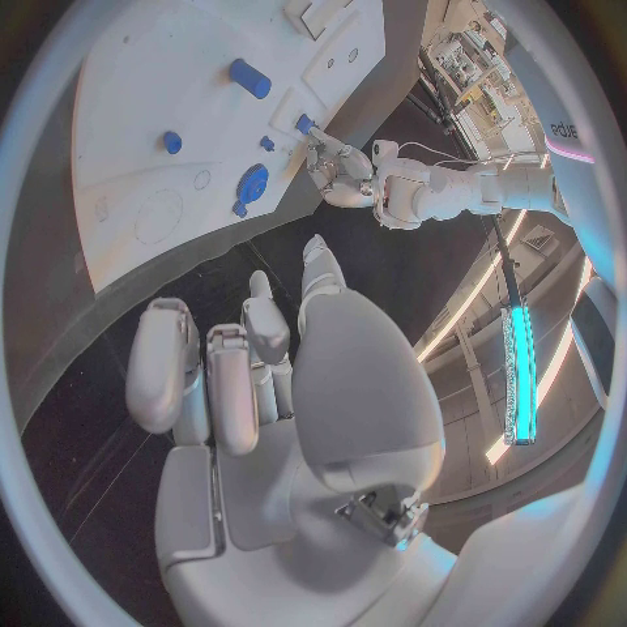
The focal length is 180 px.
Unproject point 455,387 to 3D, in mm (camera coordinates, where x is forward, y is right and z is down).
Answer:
(2005, 2219, 890)

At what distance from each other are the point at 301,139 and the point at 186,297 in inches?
24.97

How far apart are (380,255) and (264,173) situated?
0.931 m

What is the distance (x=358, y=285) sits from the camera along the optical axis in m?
1.070

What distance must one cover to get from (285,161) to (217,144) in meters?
0.175

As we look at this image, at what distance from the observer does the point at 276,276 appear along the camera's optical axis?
0.894 m

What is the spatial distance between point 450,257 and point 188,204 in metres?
1.413

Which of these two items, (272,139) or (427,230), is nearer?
(272,139)

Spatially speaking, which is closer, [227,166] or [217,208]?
[227,166]

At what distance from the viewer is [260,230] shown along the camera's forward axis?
0.445 metres

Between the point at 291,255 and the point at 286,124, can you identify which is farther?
the point at 291,255

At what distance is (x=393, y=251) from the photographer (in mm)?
997

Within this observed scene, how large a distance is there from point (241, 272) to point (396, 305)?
0.969 meters

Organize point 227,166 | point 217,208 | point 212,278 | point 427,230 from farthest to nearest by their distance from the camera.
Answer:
point 427,230 > point 212,278 > point 217,208 > point 227,166

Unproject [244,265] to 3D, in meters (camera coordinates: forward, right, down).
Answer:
(0.815, -0.304, -0.186)

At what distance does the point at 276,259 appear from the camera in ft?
2.972

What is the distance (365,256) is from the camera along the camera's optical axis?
1.021m

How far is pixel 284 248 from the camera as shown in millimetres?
931

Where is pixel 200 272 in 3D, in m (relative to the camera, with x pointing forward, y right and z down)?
(0.667, -0.458, -0.141)

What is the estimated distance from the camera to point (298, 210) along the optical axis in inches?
23.46

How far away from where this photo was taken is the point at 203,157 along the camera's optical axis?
14.3cm

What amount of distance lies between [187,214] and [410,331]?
4.392 ft

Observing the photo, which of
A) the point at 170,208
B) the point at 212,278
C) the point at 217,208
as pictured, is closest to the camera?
the point at 170,208
